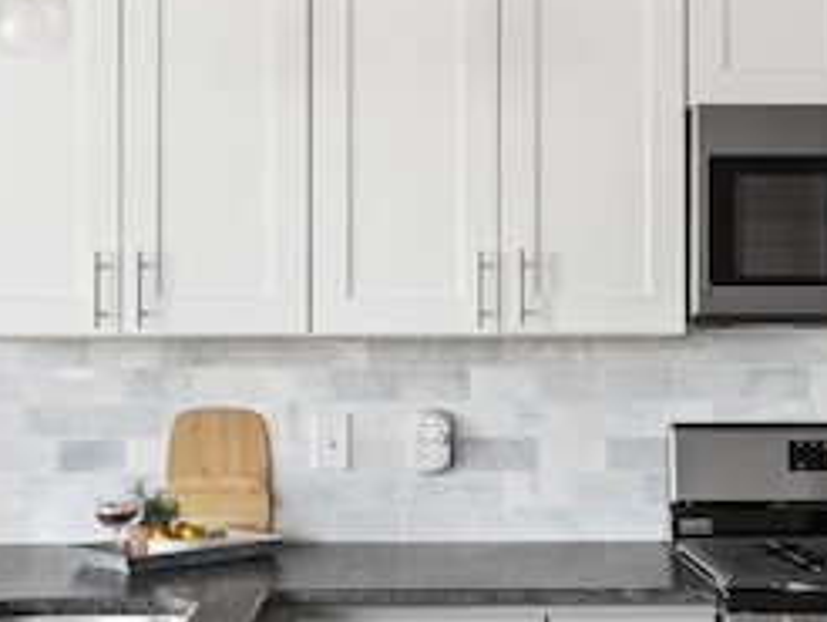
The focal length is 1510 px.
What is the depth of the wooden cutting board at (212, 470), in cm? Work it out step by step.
Endpoints: (218, 406), (218, 531)
Actual span: about 27.4 cm
Span in the image = 531 - 406 = 125 px
Distance = focal length * actual span / span in the image = 1510 * 27.4 / 125 = 331.0 cm
